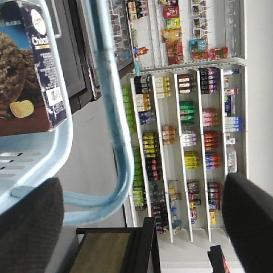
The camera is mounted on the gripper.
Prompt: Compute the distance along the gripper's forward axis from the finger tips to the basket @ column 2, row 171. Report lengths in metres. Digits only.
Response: 0.126

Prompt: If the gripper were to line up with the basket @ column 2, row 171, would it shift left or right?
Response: left

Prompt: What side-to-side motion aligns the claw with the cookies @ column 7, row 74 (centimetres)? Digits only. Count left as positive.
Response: 12.5

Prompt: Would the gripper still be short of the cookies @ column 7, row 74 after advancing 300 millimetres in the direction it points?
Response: No.

